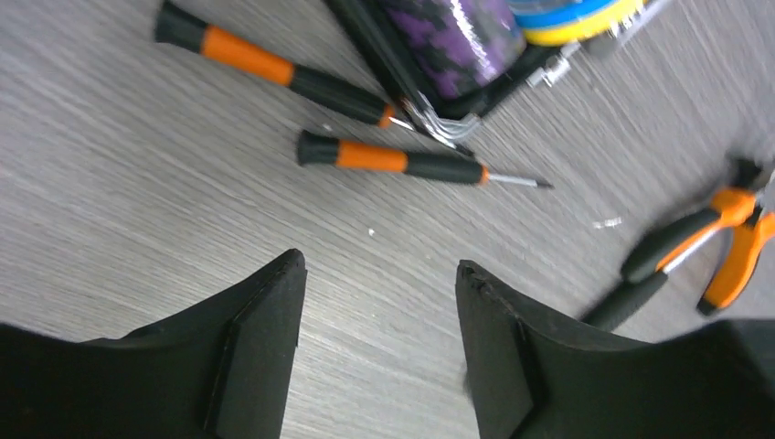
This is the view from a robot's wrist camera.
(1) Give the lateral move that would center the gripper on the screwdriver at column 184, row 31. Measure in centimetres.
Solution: Looks like 6.8 centimetres to the left.
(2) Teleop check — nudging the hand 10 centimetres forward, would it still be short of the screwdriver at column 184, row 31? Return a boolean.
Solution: false
